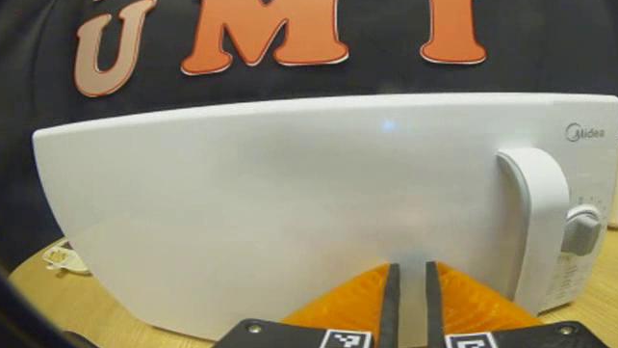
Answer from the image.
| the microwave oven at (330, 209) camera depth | 6 in. |
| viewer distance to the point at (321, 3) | 23 in. |
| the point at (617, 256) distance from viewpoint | 8 in. |
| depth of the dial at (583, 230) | 5 in. |
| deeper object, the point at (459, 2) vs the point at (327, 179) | The point at (459, 2). |
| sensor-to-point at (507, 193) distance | 5 in. |
